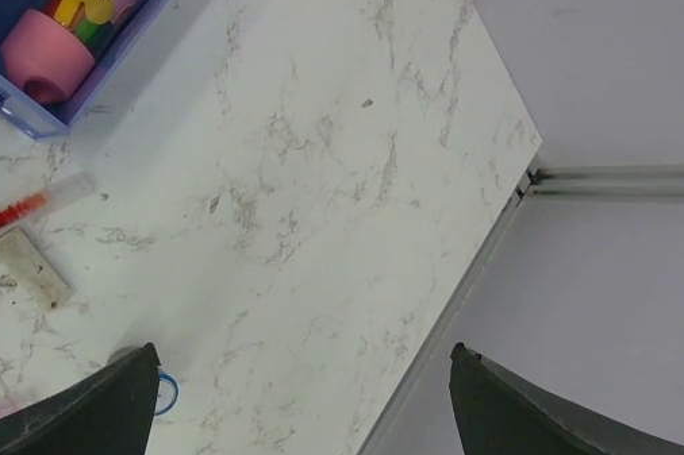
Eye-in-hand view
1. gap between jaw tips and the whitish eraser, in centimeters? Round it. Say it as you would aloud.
twenty-five centimetres
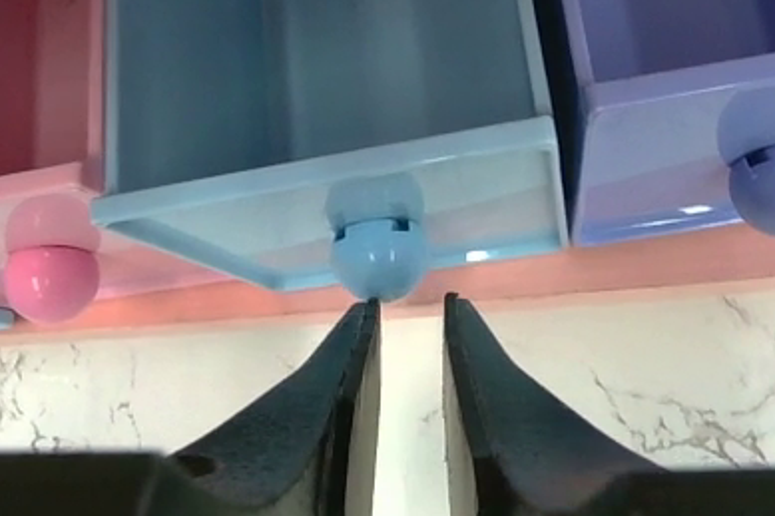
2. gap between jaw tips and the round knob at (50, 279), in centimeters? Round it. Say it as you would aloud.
seven centimetres
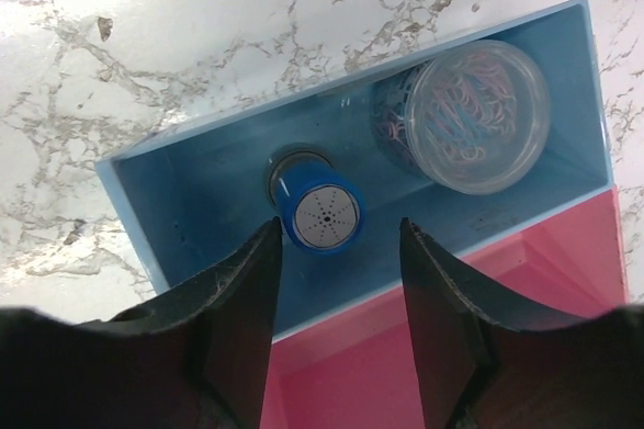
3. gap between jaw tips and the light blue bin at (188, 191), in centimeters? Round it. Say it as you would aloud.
eight centimetres
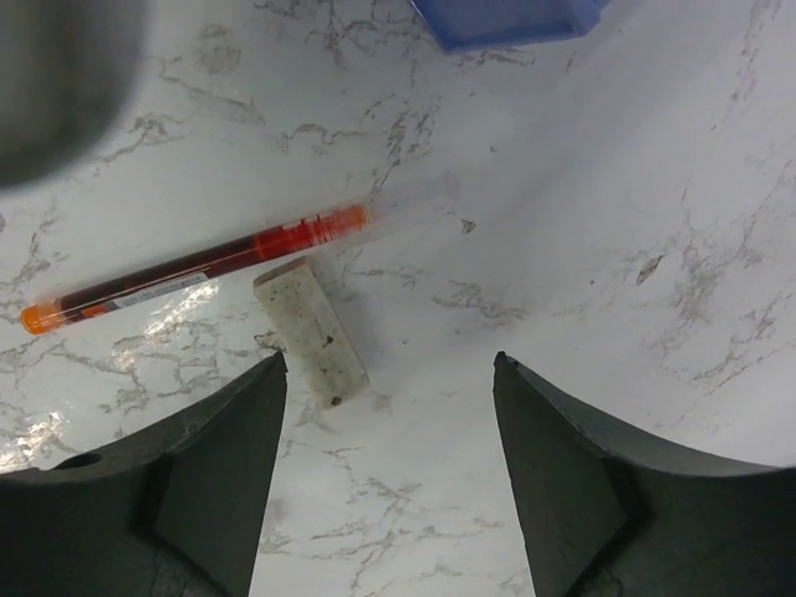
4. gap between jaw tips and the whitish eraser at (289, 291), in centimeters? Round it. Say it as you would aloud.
four centimetres
